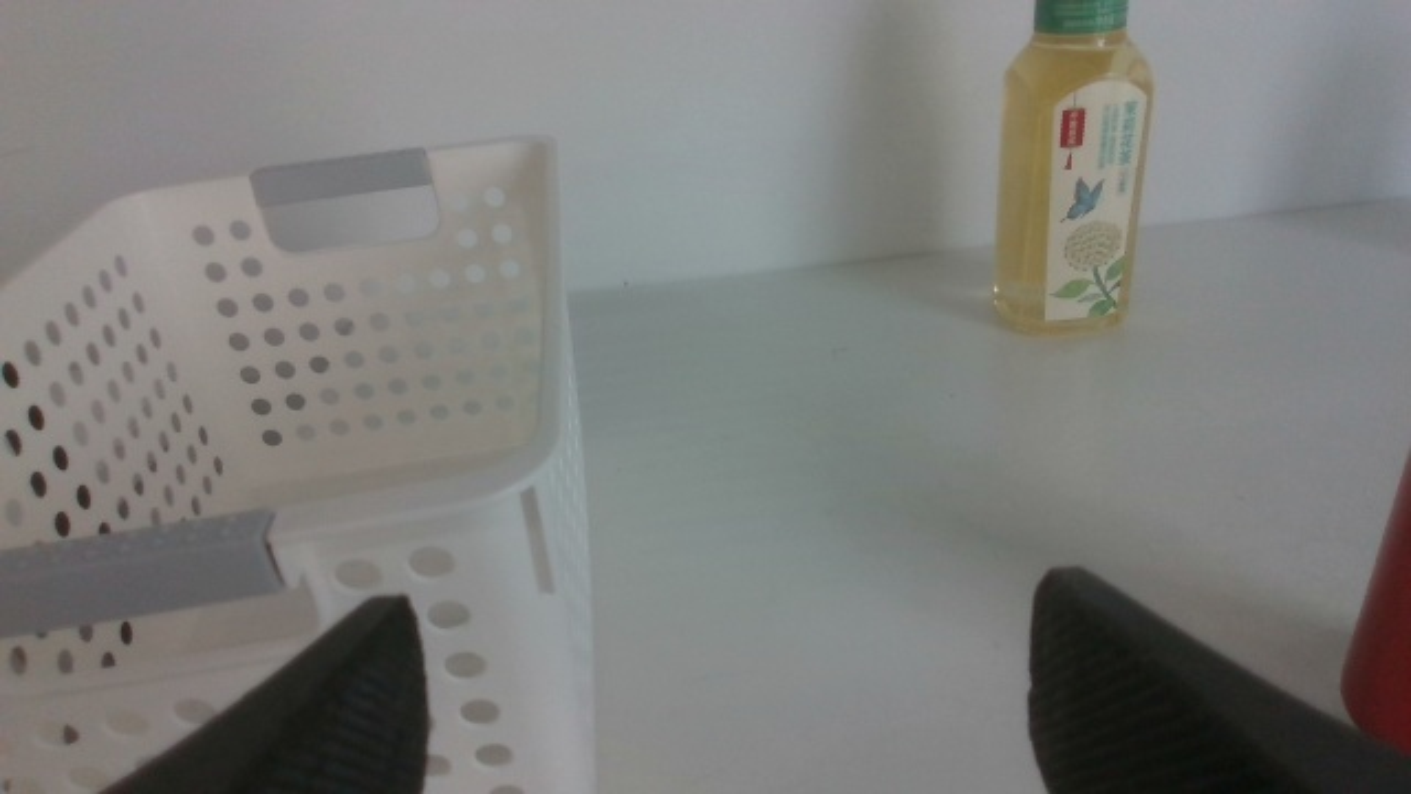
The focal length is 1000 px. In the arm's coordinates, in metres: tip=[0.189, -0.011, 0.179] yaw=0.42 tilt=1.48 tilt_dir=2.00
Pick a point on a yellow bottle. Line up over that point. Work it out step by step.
Yellow bottle: at (1079, 186)
Where the gripper would land: below the image
Gap right in the image: about 0.166 m
Gap up in the image: about 0.360 m
Image right, in the arm's axes = (cos(yaw), sin(yaw)) = (cos(0.42), sin(0.42)) = (0.913, 0.408)
Image up, in the arm's axes = (-sin(yaw), cos(yaw)) = (-0.408, 0.913)
Move = gap right * image right + gap up * image up = 0.166 * (0.913, 0.408) + 0.360 * (-0.408, 0.913) = (0.005, 0.396) m
New position = tip + move = (0.189, -0.011) + (0.005, 0.396) = (0.194, 0.385) m
Length of the move = sqrt(0.005^2 + 0.396^2) = 0.396 m
Lined up to begin with (within 0.02 m)? 0.396 >= 0.02, so no
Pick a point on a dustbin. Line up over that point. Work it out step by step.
Dustbin: at (334, 376)
Where the gripper would land: below the image
Gap right in the image: about -0.181 m
Gap up in the image: about 0.322 m
Image right, in the arm's axes = (cos(yaw), sin(yaw)) = (cos(0.42), sin(0.42)) = (0.913, 0.408)
Image up, in the arm's axes = (-sin(yaw), cos(yaw)) = (-0.408, 0.913)
Move = gap right * image right + gap up * image up = -0.181 * (0.913, 0.408) + 0.322 * (-0.408, 0.913) = (-0.297, 0.220) m
New position = tip + move = (0.189, -0.011) + (-0.297, 0.220) = (-0.108, 0.209) m
Length of the move = sqrt((-0.297)^2 + 0.220^2) = 0.370 m
Lined up to begin with (within 0.02 m)? 0.370 >= 0.02, so no
